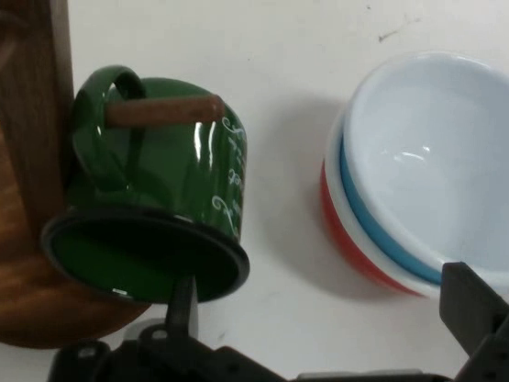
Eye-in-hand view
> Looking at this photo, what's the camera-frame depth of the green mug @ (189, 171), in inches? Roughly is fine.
~9 inches
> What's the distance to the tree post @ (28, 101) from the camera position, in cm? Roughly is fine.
~19 centimeters
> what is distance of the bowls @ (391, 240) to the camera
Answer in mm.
~290 millimeters
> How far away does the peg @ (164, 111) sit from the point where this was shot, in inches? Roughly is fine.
~8 inches
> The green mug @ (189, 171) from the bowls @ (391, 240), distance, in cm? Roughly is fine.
~13 centimeters
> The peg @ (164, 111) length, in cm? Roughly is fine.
~4 centimeters
